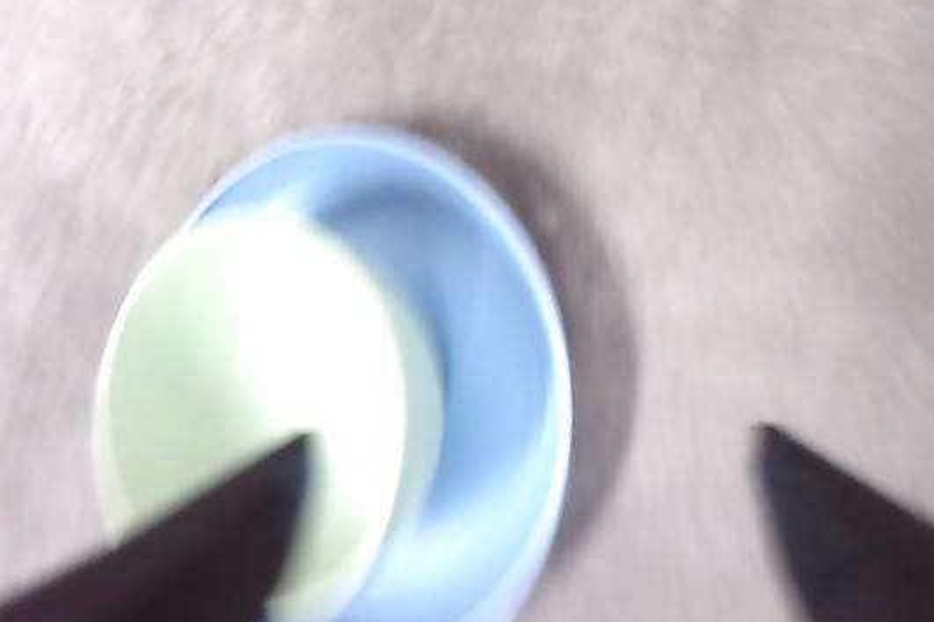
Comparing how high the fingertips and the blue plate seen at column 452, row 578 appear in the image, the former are higher.
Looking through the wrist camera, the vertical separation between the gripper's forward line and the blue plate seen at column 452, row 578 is 124 millimeters down.
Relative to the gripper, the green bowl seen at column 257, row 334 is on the left.
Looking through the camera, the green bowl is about 294 millimeters away.
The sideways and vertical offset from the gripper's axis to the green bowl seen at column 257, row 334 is 103 millimeters left and 60 millimeters down.
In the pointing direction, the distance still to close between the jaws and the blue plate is 106 millimeters.
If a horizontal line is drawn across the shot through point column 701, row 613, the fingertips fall above it.
